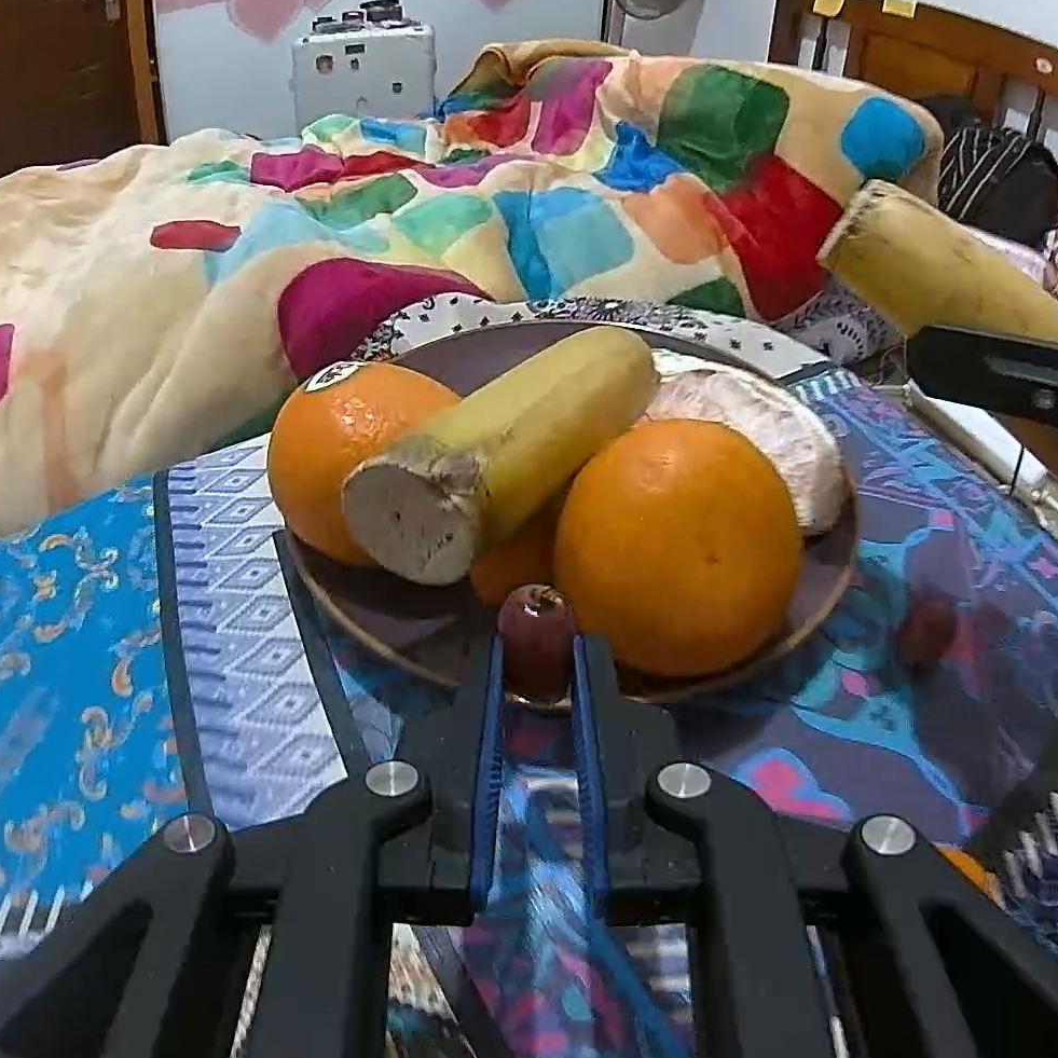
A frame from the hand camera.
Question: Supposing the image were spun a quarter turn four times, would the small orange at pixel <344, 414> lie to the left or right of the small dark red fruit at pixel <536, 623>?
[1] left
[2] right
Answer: [1]

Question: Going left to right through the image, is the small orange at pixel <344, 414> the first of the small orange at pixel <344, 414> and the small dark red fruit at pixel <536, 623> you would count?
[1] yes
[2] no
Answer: [1]

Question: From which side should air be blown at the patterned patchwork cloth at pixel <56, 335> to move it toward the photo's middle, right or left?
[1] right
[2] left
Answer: [2]

